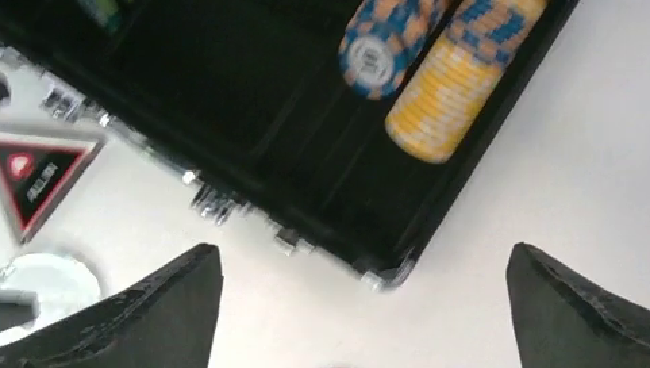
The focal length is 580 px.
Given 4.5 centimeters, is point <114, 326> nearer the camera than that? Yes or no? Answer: No
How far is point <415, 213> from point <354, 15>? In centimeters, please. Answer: 10.9 centimeters
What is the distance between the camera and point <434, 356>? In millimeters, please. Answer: 317 millimeters
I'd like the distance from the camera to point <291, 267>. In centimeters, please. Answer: 32.8 centimeters
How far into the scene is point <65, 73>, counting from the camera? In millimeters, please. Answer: 308 millimeters
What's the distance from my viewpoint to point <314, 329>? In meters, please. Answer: 0.323 meters
